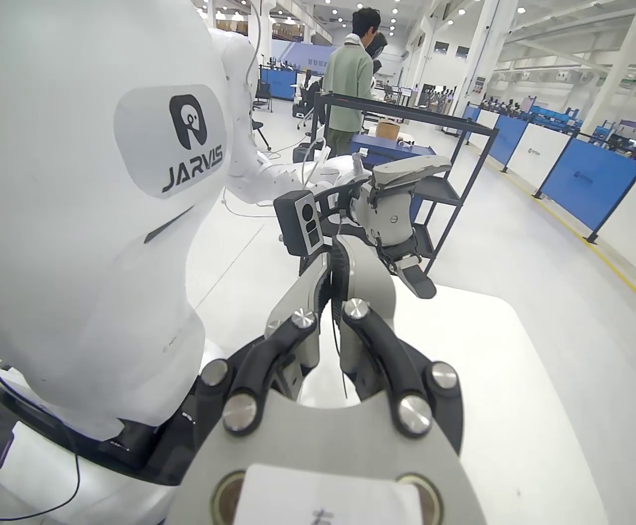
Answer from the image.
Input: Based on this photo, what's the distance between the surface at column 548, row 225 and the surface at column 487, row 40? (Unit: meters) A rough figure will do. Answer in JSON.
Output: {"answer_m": 3.8}
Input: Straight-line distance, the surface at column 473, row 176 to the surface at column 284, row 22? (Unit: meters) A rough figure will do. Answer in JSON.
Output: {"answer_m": 6.4}
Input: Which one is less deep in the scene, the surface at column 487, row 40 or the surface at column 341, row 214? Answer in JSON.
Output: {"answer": "surface at column 341, row 214"}
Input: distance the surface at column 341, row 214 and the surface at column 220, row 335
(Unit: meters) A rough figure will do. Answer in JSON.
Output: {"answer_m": 1.2}
